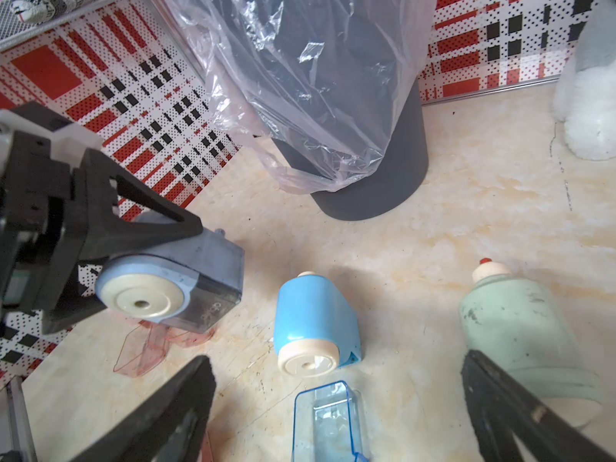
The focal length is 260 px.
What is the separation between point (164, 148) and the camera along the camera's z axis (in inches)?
28.72

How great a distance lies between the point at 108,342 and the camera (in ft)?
1.614

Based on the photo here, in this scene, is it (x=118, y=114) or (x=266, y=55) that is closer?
(x=266, y=55)

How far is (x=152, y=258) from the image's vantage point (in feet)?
0.602

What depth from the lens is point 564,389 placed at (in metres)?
0.106

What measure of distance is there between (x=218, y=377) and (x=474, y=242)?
0.329 meters

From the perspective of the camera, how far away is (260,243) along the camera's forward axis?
458 mm

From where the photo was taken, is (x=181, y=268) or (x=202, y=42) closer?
(x=181, y=268)

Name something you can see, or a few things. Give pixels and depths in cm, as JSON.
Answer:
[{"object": "grey sharpener", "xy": [206, 260], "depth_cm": 21.1}]

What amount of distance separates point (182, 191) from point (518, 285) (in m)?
0.803

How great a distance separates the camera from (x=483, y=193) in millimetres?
294

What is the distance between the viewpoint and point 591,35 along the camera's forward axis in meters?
0.225

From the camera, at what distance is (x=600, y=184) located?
230mm

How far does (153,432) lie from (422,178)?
0.365 m

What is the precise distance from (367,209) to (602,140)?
0.845 ft

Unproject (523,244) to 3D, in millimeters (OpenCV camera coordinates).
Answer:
(215, 13, 236)

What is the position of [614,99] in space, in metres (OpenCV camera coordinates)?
(0.306, -0.122, 0.223)

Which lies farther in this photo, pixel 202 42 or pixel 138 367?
pixel 138 367
